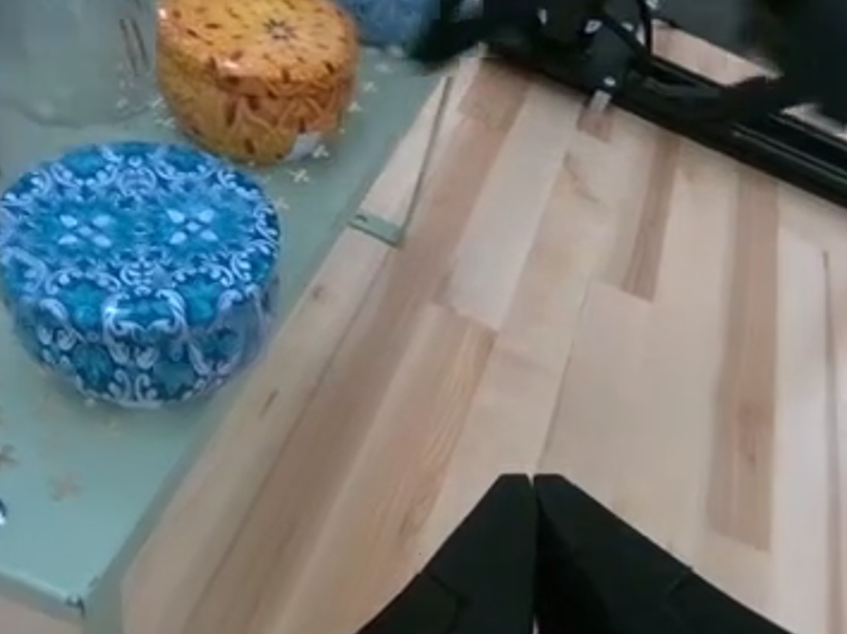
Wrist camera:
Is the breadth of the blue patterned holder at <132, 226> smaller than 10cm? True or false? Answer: true
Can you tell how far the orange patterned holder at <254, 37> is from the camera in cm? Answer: about 25.4cm
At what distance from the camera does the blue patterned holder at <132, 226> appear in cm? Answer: about 18.6cm
